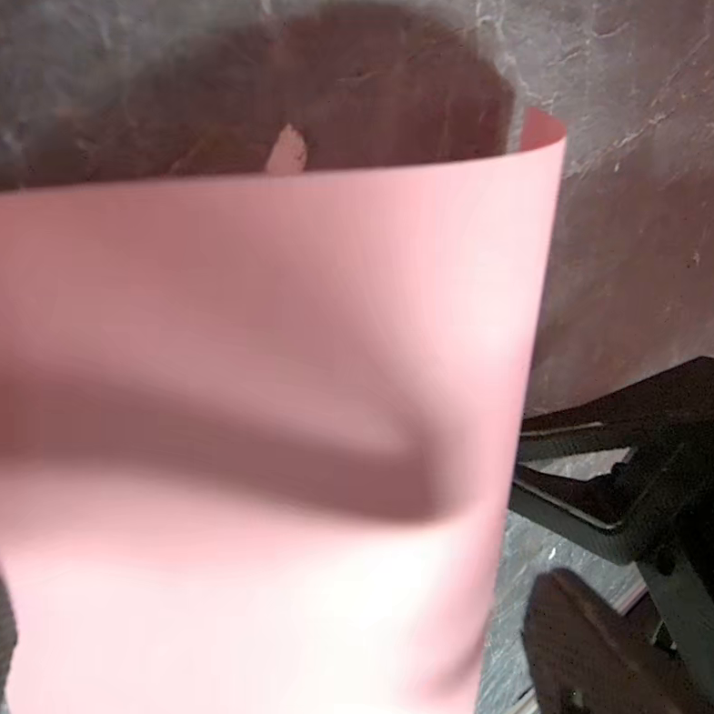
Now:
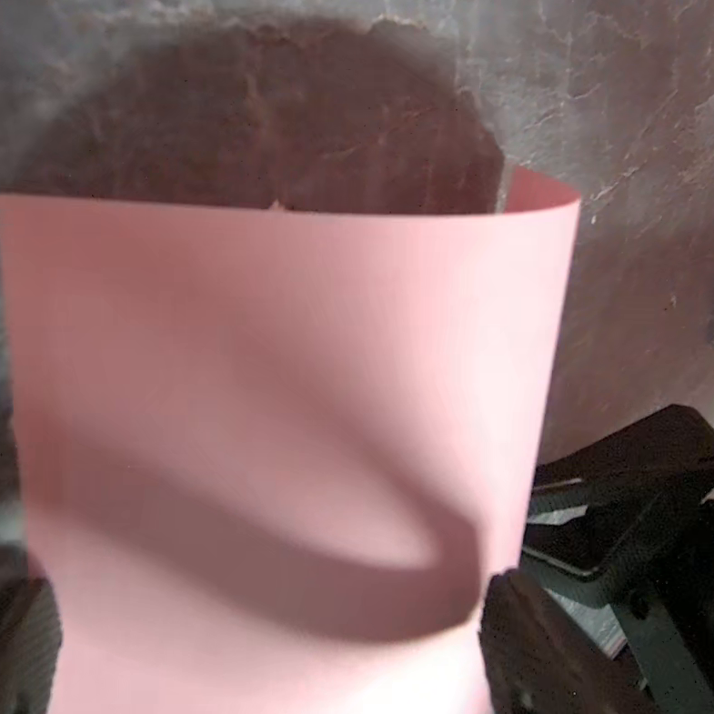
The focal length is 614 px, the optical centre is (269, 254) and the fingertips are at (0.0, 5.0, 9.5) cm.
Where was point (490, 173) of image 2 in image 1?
[506, 108]
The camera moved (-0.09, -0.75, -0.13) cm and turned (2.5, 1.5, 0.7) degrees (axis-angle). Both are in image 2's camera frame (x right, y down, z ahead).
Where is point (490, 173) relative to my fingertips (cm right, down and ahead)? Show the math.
Match in image 1: (506, 108)
Lens distortion: small, but non-square pixels can throw off triangulation
Depth by eye ~ 14.7 cm
Right of the camera = (x - centre x) * depth / focal length = (490 - 269) * 14.7 / 614 = 5.3 cm
Down from the camera = (y - centre y) * depth / focal length = (173 - 254) * 14.7 / 614 = -1.9 cm
Offset = (right, down, depth) - fingertips = (5.3, -1.9, 14.7) - (0.0, 5.0, 9.5) = (5.3, -6.9, 5.2) cm
Between the fingers? no
